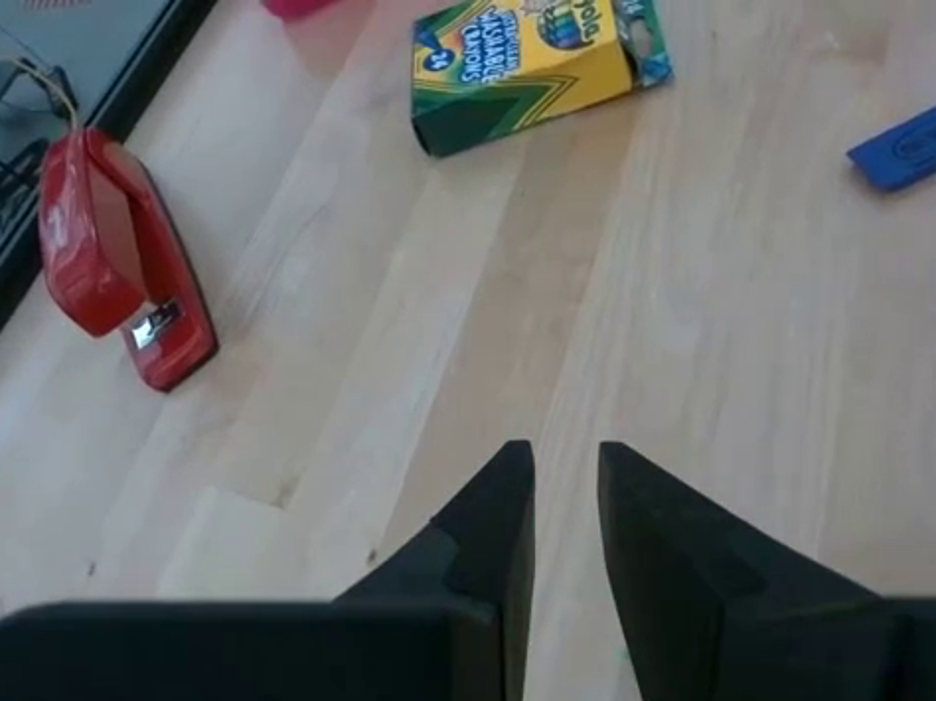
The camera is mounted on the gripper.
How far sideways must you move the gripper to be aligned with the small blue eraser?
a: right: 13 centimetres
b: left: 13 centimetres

a

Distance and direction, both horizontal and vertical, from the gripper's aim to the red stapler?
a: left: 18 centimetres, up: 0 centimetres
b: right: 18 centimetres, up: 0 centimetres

a

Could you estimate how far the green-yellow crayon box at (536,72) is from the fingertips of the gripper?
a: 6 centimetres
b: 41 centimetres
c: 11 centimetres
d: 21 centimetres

d

